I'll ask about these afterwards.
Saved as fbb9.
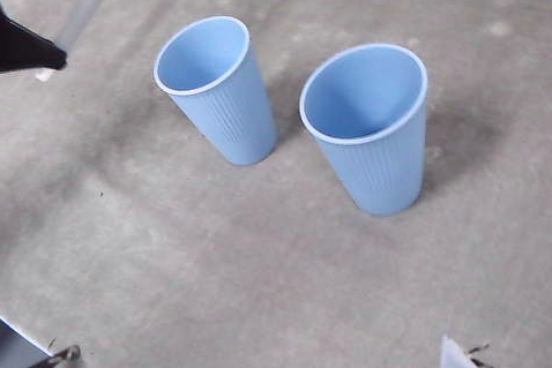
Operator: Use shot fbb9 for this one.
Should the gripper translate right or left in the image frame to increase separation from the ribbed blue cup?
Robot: Left.
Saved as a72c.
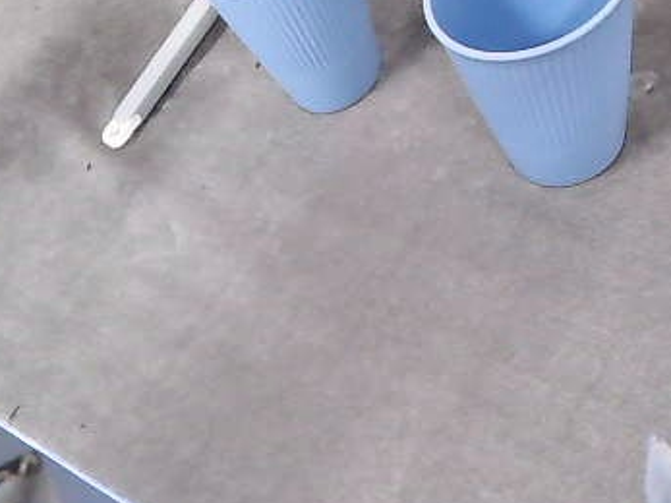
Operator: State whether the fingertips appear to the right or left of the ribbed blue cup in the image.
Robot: Left.
